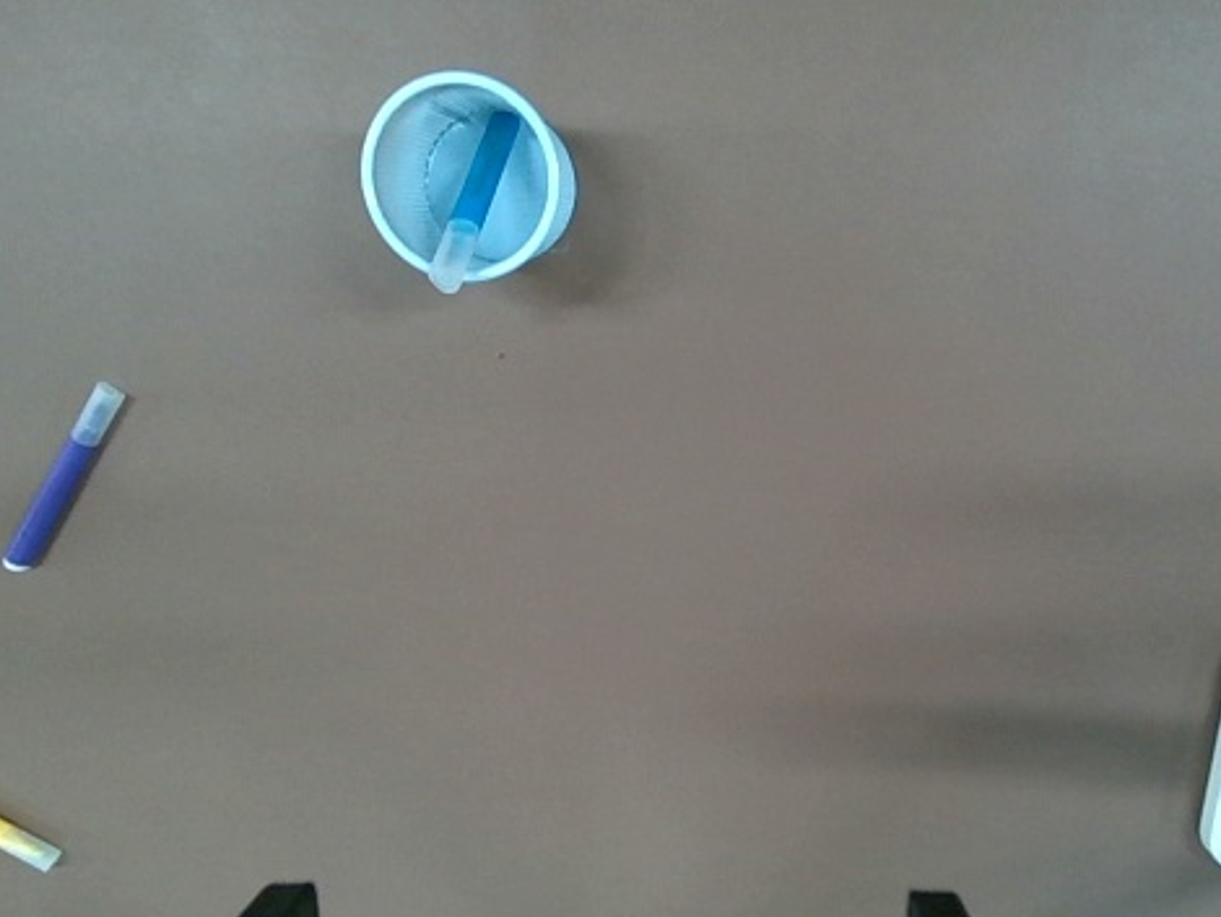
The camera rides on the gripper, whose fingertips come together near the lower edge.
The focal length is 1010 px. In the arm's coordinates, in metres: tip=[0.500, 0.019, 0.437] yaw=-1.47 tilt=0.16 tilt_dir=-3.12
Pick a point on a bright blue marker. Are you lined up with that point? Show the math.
Bright blue marker: at (471, 206)
Where the gripper would land: (672, 444)
Error right in the image ≈ -0.091 m
Error up in the image ≈ 0.129 m
Image right, in the arm's axes = (cos(yaw), sin(yaw)) = (cos(-1.47), sin(-1.47)) = (0.101, -0.995)
Image up, in the arm's axes = (-sin(yaw), cos(yaw)) = (0.995, 0.101)
Move = error right × image right + error up × image up = -0.091 × (0.101, -0.995) + 0.129 × (0.995, 0.101) = (0.119, 0.104) m
Target = tip + move = (0.500, 0.019) + (0.119, 0.104) = (0.619, 0.123) m
Length of the move = √(0.119² + 0.104²) = 0.158 m
Lined up (within 0.02 m)? 0.158 ≥ 0.02, so no
